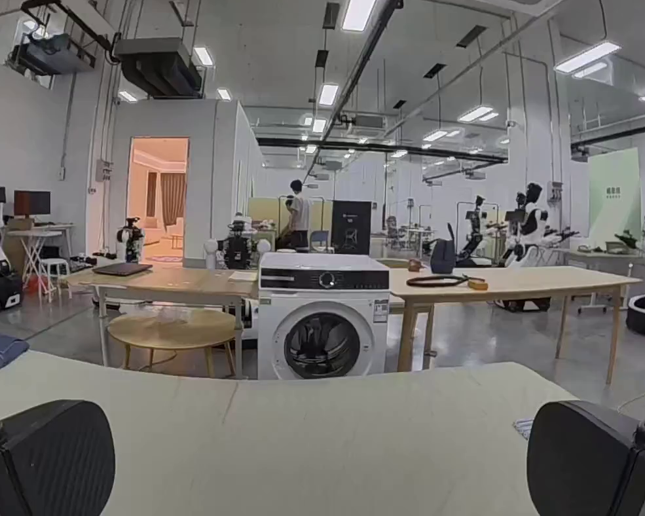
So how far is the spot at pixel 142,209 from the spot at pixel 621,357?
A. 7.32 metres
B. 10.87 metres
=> A.
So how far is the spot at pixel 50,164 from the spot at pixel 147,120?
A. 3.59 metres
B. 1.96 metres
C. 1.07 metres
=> B.
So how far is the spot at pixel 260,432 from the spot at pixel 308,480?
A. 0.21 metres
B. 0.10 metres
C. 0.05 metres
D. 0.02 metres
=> A.
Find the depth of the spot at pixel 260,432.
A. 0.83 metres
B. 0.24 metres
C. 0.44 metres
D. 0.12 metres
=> A.
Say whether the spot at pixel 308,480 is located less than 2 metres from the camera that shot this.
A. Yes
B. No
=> A.
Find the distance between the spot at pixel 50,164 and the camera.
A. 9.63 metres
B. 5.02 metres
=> B.
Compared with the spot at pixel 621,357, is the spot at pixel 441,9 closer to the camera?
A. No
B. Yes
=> A.
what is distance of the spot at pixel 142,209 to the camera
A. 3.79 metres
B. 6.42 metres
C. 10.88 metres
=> B.
